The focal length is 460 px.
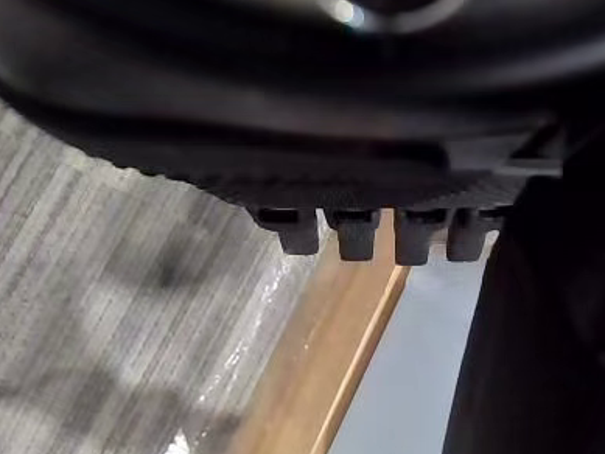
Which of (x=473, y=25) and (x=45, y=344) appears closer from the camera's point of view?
(x=473, y=25)

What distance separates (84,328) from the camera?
0.651 m

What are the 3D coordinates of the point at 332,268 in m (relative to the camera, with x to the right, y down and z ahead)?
(0.045, 0.064, 0.708)

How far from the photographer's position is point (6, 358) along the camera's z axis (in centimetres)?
62.0

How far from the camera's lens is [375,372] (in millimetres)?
568

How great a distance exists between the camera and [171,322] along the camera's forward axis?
69.9cm

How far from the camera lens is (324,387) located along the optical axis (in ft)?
2.024

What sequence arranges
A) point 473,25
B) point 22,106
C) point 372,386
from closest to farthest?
point 473,25, point 22,106, point 372,386

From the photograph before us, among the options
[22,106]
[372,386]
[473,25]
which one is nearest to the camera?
[473,25]

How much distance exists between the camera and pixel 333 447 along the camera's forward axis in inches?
22.51

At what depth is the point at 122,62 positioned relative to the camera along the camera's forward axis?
54mm

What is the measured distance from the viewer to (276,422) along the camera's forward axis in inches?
26.31

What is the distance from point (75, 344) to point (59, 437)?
0.129m

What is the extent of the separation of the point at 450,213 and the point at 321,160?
0.234ft

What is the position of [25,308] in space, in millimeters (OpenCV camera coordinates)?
(-329, 103, 624)

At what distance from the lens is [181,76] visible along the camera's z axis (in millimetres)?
54

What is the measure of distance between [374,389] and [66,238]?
42.1 cm

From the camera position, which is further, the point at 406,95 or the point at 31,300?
the point at 31,300

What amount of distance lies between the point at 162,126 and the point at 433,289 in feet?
1.711

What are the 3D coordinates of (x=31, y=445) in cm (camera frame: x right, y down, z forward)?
(-34.4, 28.4, 63.8)

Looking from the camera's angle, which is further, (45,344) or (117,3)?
(45,344)

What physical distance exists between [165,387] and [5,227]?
0.938 ft

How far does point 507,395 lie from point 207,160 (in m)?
0.050
